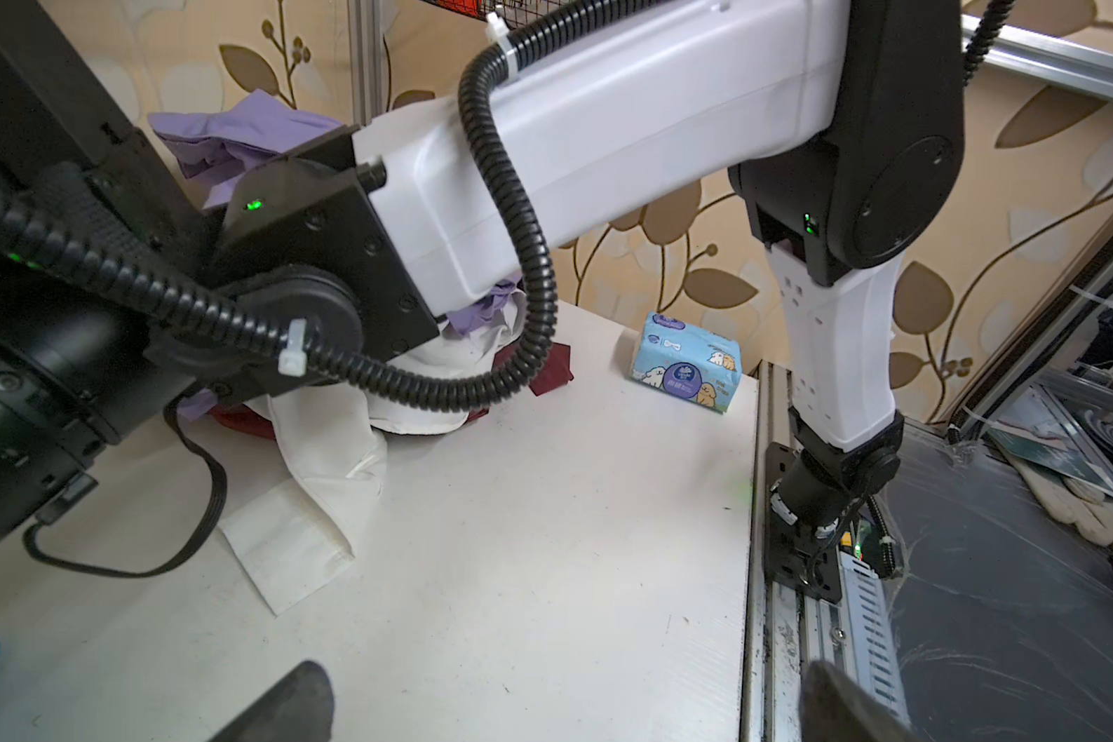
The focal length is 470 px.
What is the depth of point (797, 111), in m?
0.205
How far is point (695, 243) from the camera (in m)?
0.706
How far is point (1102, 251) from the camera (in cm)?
53.9
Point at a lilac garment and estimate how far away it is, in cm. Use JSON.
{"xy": [221, 144], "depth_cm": 40.4}
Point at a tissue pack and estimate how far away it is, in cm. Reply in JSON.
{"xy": [689, 360], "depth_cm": 58.2}
